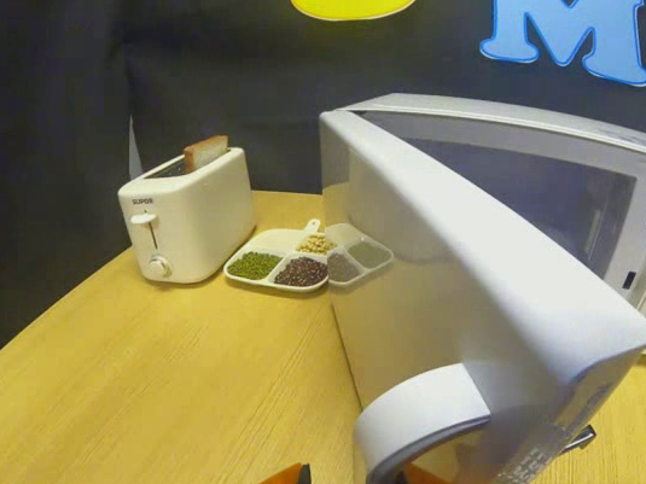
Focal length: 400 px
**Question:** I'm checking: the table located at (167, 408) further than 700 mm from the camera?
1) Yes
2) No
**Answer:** 2) No

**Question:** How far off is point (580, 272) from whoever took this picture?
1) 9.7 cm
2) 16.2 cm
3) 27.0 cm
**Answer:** 1) 9.7 cm

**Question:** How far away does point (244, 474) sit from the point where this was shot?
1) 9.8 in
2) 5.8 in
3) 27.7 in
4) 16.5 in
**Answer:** 1) 9.8 in

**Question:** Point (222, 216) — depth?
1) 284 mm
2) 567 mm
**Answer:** 2) 567 mm

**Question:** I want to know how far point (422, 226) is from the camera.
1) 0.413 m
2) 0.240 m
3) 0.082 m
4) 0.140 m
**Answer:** 4) 0.140 m

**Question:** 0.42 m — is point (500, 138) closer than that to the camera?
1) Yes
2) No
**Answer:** 1) Yes

